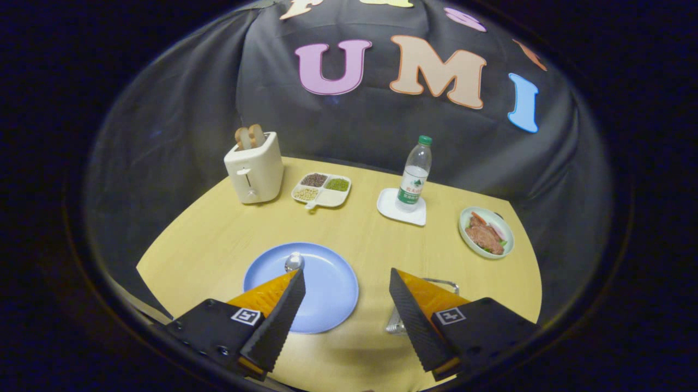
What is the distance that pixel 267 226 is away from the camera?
40.6 centimetres

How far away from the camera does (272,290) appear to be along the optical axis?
99 millimetres

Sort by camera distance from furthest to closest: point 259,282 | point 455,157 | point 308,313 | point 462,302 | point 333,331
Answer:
point 455,157 → point 259,282 → point 308,313 → point 333,331 → point 462,302

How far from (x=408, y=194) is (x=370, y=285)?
10.37 inches

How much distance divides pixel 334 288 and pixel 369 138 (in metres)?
0.567

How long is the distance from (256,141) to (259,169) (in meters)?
0.109

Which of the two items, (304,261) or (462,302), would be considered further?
(304,261)

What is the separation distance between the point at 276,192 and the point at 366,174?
0.317m

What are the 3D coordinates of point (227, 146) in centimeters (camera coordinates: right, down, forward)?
(-65.7, -34.2, 71.9)

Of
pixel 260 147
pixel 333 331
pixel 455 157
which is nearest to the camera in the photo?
pixel 333 331

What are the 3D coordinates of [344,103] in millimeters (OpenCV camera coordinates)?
(-30, -405, 541)

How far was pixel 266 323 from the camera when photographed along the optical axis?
60mm

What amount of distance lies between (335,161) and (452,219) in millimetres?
520

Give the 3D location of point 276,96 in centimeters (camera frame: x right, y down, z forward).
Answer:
(-31.5, -51.0, 56.2)

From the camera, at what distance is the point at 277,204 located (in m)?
0.474

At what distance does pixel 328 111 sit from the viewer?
0.578 m

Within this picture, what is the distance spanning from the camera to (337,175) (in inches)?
24.27

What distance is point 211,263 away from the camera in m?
0.295

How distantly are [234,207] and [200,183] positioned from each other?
1.716ft

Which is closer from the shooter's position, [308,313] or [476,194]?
[308,313]

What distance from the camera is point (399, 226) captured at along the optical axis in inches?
16.95

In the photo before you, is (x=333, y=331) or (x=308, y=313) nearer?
(x=333, y=331)

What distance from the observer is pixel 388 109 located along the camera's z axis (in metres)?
0.516
